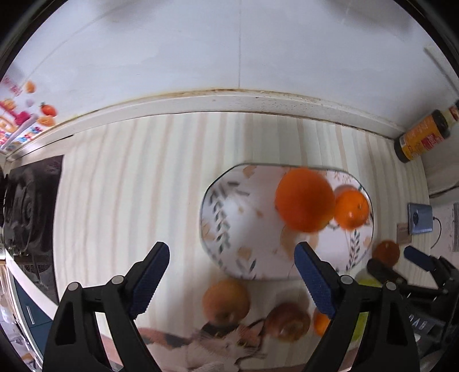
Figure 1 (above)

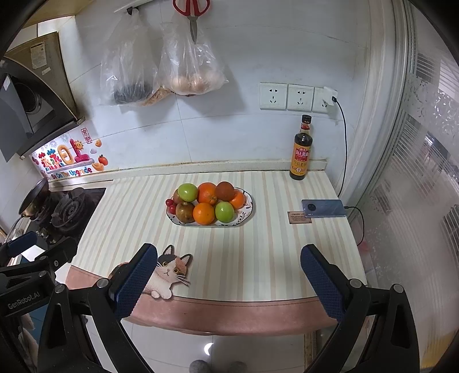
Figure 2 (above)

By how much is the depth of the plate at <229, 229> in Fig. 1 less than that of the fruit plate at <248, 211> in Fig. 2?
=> 28.9 cm
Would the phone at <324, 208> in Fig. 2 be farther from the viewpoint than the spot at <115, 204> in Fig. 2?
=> no
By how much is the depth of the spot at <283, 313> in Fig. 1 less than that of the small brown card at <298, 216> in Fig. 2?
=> 33.7 cm
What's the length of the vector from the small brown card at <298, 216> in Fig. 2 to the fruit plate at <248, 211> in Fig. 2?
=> 16.1 cm
